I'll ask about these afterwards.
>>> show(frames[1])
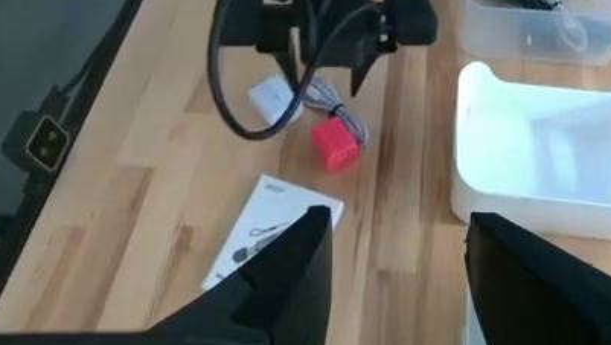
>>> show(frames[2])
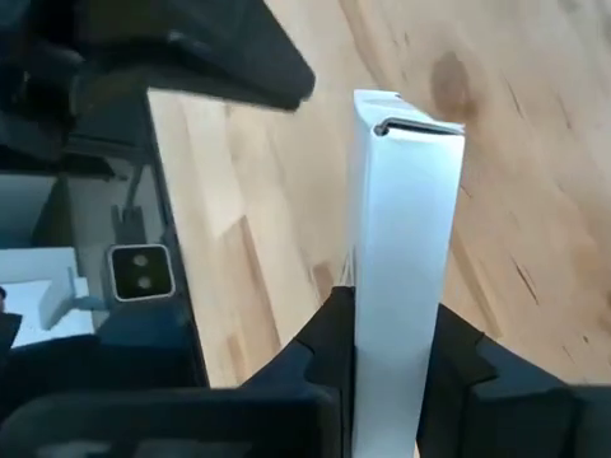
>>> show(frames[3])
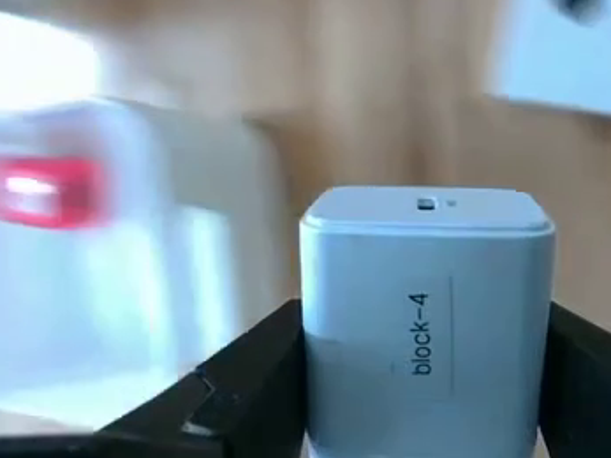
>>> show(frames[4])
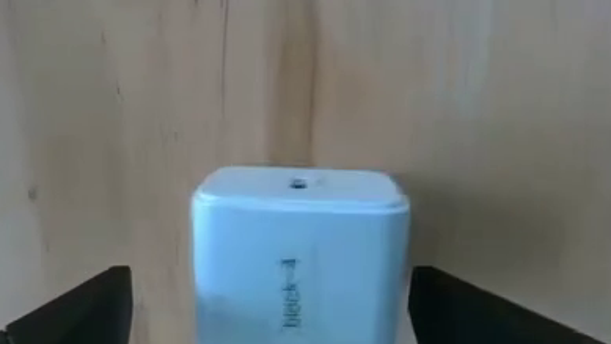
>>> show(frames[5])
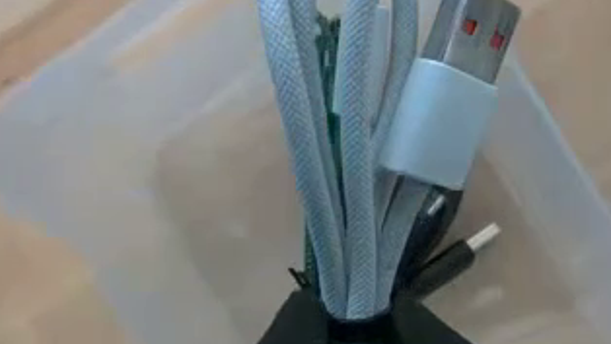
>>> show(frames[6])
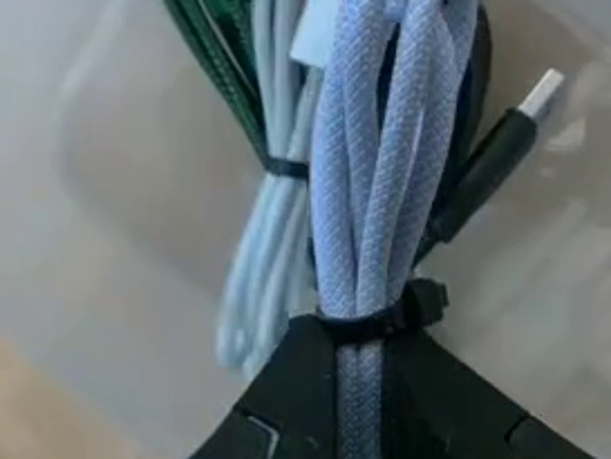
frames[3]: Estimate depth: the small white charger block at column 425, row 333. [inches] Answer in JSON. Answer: {"value_in": 3.3}
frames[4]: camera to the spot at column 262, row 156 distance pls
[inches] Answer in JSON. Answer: {"value_in": 4.6}
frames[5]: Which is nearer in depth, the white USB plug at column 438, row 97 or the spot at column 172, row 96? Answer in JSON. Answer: {"value": "white USB plug at column 438, row 97"}
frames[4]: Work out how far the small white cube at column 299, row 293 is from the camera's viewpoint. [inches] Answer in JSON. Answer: {"value_in": 3.6}
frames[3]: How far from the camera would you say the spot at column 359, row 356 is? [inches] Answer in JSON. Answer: {"value_in": 3.4}
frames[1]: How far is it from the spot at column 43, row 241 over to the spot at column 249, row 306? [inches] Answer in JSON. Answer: {"value_in": 18.6}
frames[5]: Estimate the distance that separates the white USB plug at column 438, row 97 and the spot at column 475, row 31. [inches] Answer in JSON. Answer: {"value_in": 0.5}
